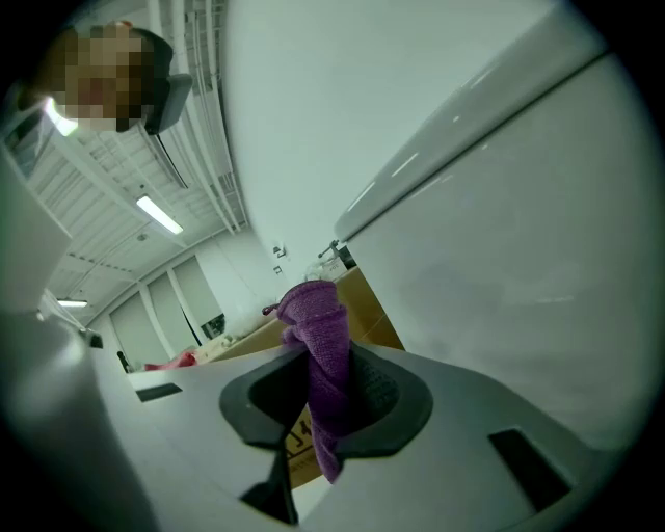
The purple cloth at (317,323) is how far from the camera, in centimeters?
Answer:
9.1 cm
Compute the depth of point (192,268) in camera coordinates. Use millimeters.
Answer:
3065 mm
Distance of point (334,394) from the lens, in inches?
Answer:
2.9 in
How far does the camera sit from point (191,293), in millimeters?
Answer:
2943 mm
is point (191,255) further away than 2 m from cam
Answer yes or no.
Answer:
yes
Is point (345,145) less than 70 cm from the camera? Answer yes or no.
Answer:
yes
